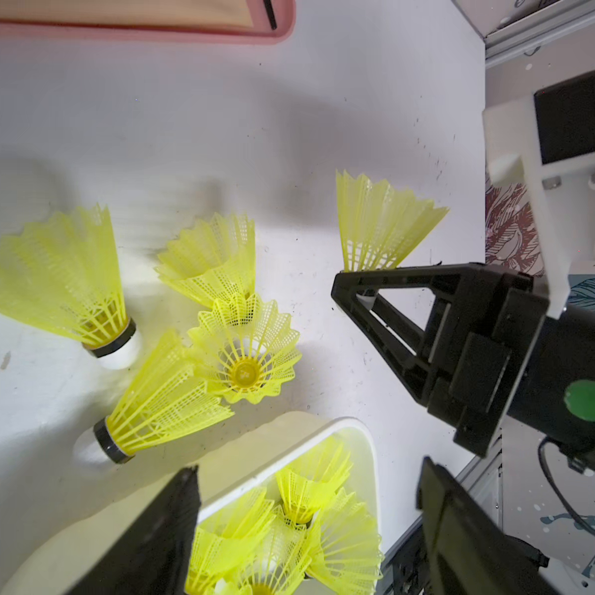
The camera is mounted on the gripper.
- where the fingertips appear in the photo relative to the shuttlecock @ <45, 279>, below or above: Below
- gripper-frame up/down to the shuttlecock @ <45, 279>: 3 centimetres up
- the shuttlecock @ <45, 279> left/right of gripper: Left
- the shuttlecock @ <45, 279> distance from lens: 14 centimetres
